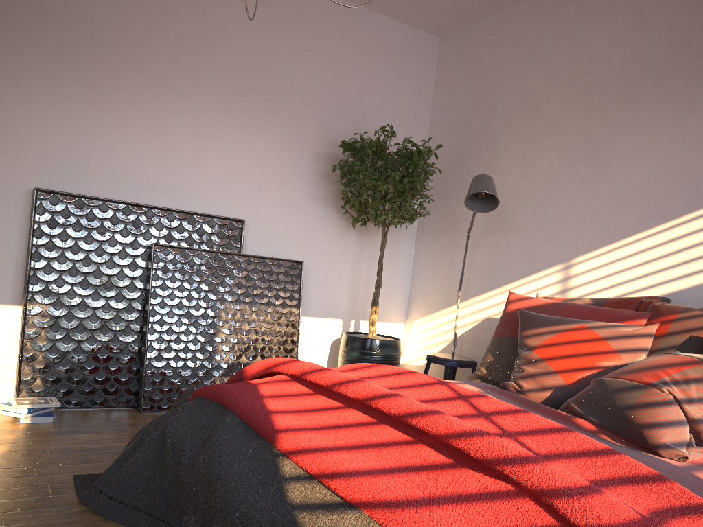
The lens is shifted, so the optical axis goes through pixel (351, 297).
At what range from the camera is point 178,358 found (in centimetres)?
373

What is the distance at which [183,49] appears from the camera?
3813mm

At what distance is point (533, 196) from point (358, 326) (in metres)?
1.62

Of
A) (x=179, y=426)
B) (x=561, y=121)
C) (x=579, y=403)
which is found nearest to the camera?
(x=179, y=426)

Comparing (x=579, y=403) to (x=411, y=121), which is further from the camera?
(x=411, y=121)

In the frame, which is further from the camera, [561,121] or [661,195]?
[561,121]

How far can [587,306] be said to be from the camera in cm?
296

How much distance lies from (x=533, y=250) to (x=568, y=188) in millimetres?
438

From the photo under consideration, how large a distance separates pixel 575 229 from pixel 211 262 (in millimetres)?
2235

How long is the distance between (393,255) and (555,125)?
1.57m

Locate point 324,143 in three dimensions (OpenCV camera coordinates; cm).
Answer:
(-20, -111, 439)

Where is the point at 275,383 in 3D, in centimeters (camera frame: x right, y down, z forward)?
(-27, 30, 214)

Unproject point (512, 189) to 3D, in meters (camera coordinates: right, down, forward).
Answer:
(1.07, -0.71, 4.05)

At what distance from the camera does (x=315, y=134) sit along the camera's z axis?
14.3 ft

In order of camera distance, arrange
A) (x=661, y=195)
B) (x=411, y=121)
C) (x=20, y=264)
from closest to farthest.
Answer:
(x=661, y=195)
(x=20, y=264)
(x=411, y=121)

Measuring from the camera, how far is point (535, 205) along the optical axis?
3.87 metres

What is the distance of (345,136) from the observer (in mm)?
4471

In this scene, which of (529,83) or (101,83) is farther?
(529,83)

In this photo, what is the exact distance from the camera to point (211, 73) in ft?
12.9

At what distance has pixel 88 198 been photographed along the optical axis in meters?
3.53

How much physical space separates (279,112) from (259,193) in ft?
1.91

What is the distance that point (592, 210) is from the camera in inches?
138

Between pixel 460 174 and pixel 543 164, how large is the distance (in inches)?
30.6
